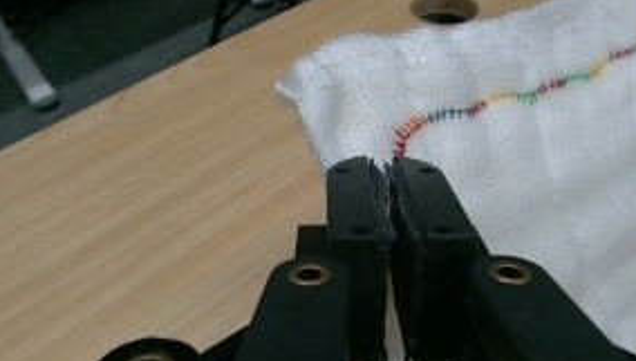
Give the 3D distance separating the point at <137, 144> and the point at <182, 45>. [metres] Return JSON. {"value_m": 1.38}
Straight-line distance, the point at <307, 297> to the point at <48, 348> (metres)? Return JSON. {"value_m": 0.18}
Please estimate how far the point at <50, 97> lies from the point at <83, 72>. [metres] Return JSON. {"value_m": 0.16}
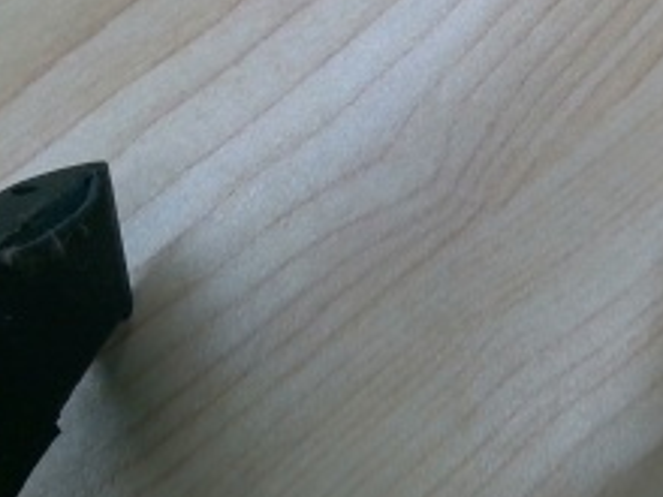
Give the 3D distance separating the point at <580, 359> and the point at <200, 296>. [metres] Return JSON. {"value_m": 0.05}
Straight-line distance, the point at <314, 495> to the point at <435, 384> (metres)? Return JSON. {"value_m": 0.02}
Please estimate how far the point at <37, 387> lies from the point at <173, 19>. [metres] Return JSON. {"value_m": 0.07}
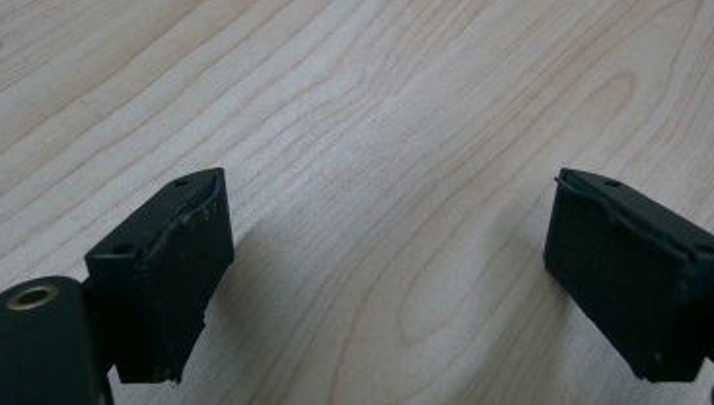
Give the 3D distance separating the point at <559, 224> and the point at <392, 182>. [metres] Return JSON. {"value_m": 0.04}
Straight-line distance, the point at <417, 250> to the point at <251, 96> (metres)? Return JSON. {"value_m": 0.06}
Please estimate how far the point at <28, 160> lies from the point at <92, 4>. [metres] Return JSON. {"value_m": 0.06}
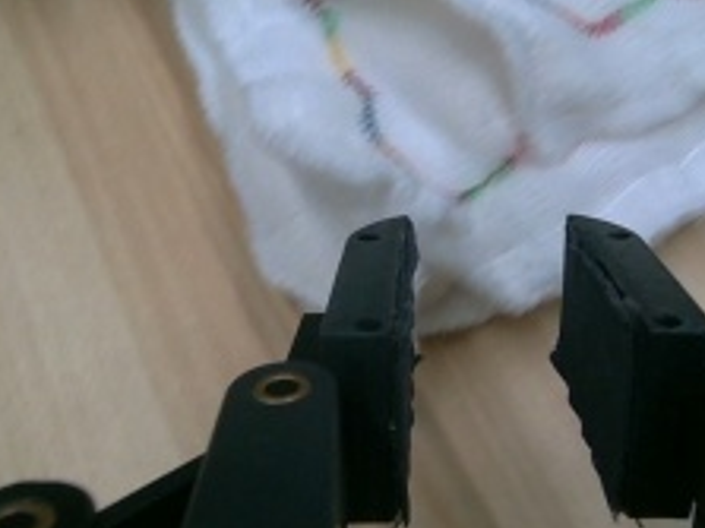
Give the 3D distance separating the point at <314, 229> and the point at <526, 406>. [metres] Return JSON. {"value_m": 0.06}
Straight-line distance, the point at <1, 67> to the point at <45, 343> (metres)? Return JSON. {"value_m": 0.08}
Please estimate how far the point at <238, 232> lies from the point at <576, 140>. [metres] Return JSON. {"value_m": 0.08}
